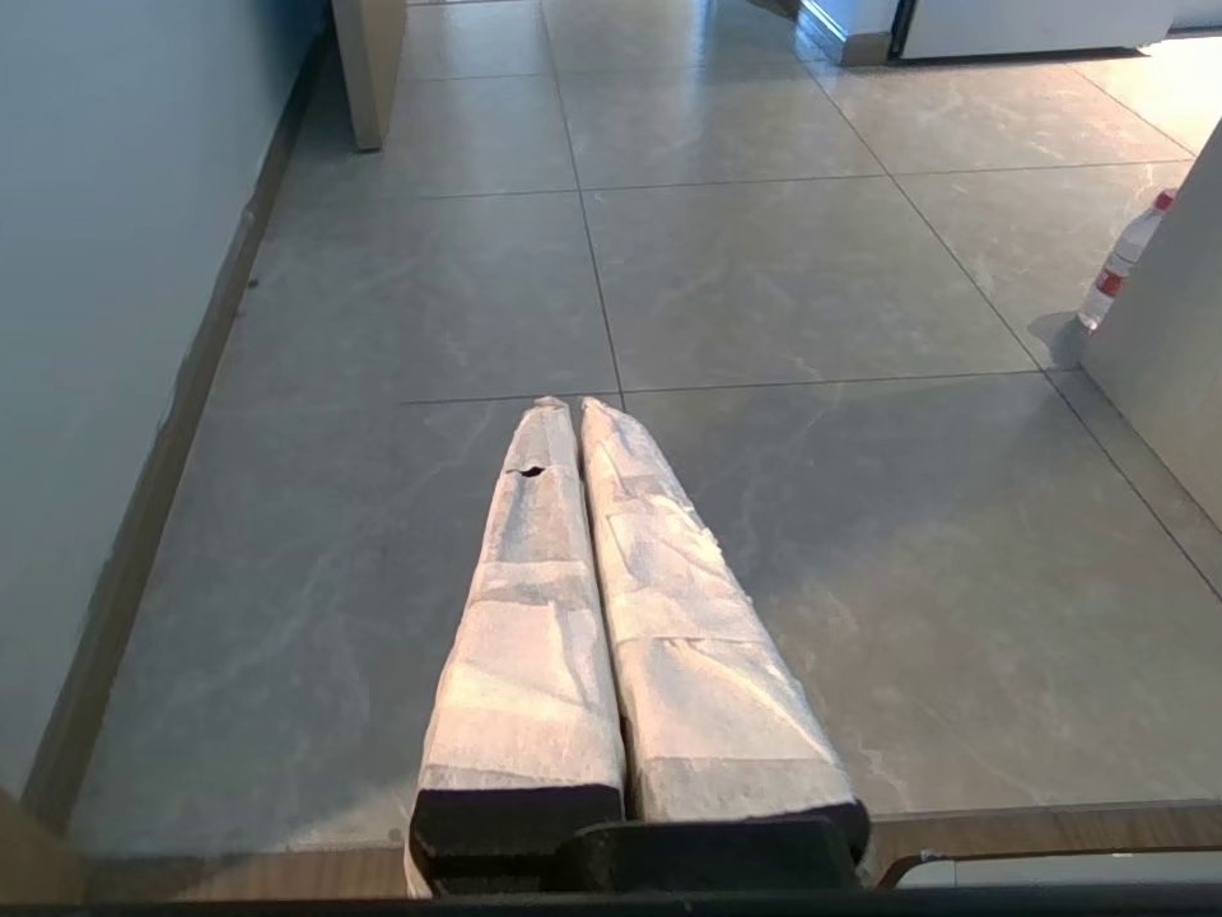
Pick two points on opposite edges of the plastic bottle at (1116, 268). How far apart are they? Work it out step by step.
Actual size ≈ 20.6 cm
Edges: (1083, 324), (1162, 191)
Apparent size = √((1162 − 1083)² + (324 − 191)²) = 155 px
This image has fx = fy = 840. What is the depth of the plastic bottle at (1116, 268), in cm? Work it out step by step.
Distance = focal length × actual size ÷ apparent size = 840 × 20.6 ÷ 155 = 111.6 cm
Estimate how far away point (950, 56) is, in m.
1.98
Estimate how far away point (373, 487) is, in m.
1.07
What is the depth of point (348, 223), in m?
1.55
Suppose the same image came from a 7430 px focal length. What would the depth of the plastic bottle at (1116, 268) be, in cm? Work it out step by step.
Distance = focal length × actual size ÷ apparent size = 7430 × 20.6 ÷ 155 = 987.5 cm
